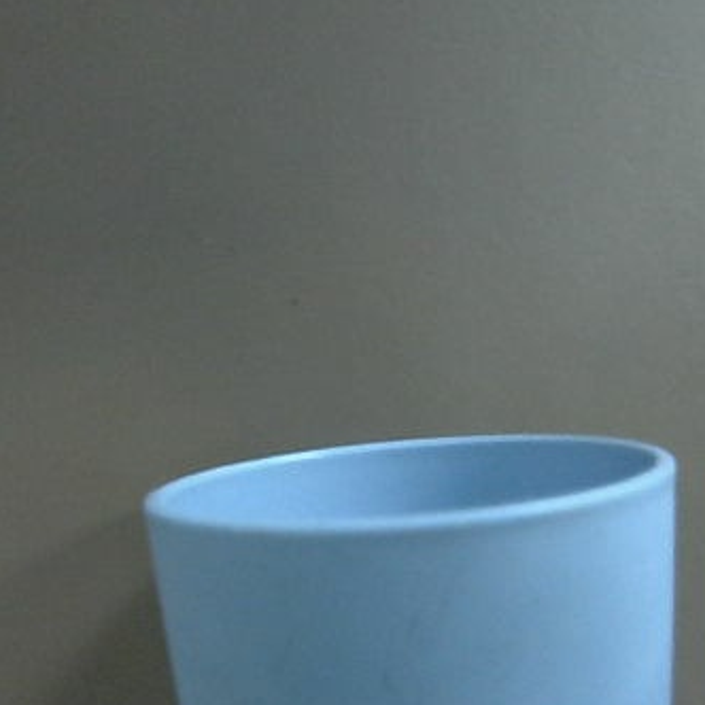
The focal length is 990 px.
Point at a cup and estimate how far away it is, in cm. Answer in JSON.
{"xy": [419, 629], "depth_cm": 12.4}
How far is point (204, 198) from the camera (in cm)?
18.3
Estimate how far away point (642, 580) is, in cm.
14.7
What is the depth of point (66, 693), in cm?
17.9
